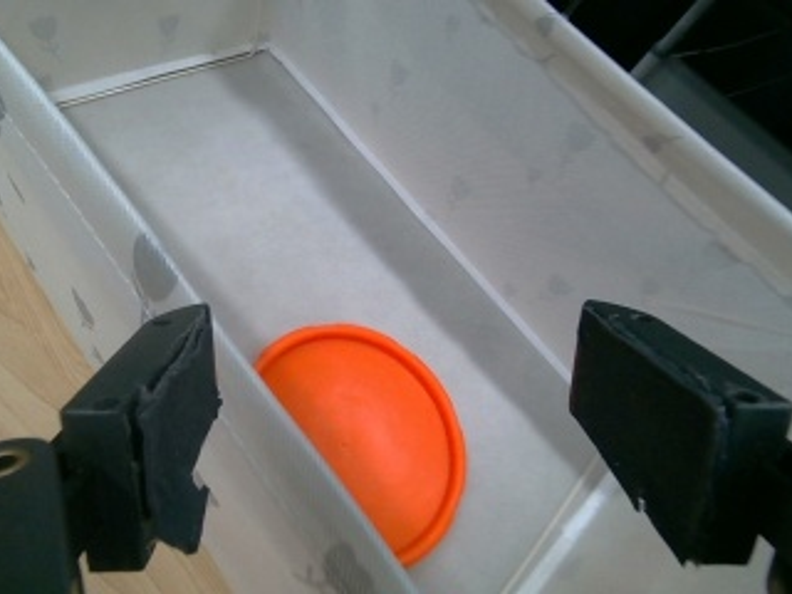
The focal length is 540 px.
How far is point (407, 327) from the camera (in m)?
0.388
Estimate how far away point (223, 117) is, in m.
0.430
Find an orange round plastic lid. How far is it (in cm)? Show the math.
Location: (365, 429)
Endpoints: (311, 328), (455, 517)
Size in pixels = sqrt((455 - 311)^2 + (517 - 328)^2) = 238 px
Real size ≈ 14.5 cm
Distance = focal length * real size / size in pixels = 540 * 14.5 / 238 = 32.9 cm
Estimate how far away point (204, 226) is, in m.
0.377
